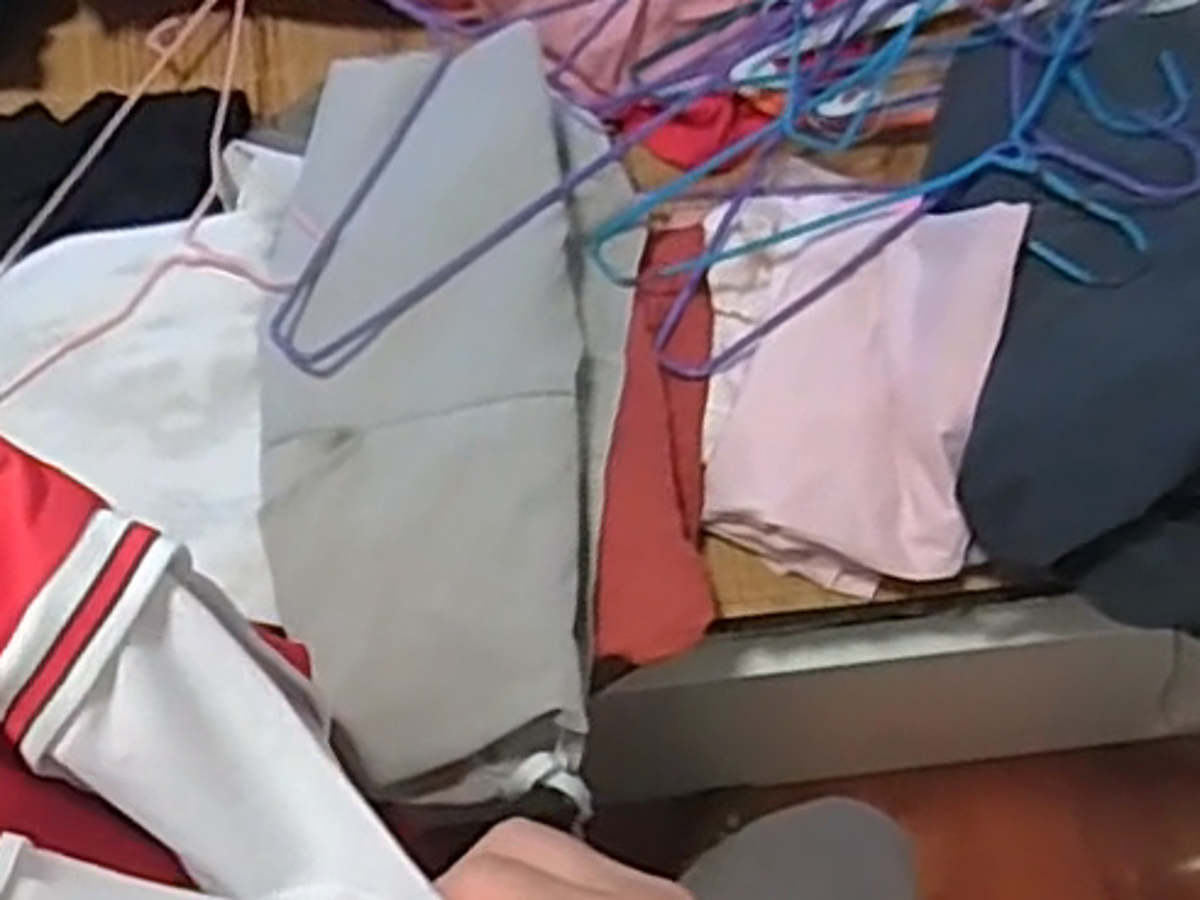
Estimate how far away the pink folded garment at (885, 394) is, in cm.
70.6
